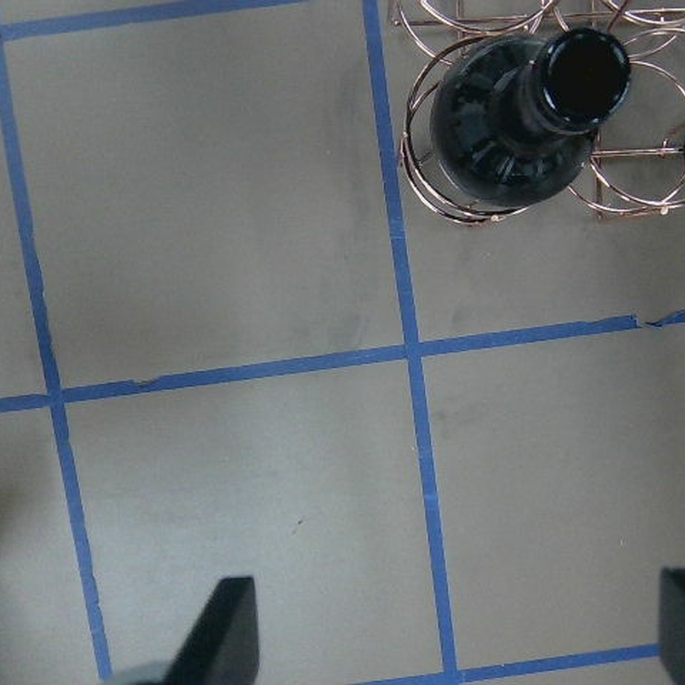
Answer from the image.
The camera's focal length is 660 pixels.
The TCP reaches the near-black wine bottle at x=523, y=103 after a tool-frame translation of three centimetres right, thirteen centimetres up and six centimetres forward.
